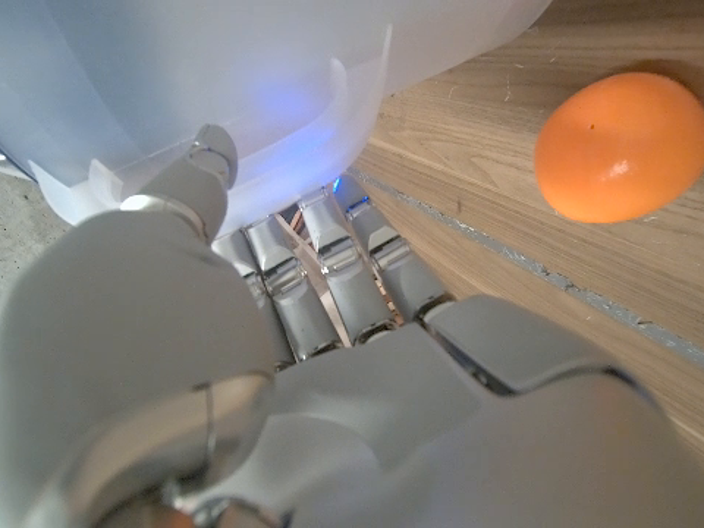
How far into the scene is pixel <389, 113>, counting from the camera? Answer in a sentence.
Measured from the camera, pixel <389, 113> is 42.6 cm away.
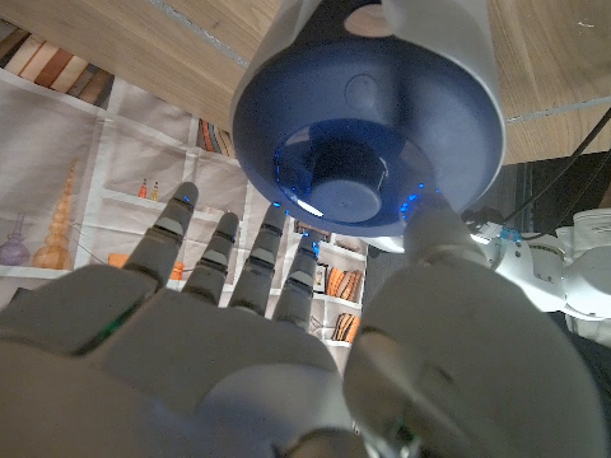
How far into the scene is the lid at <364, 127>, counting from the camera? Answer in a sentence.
Measured from the camera, the lid at <364, 127> is 13.0 cm away.
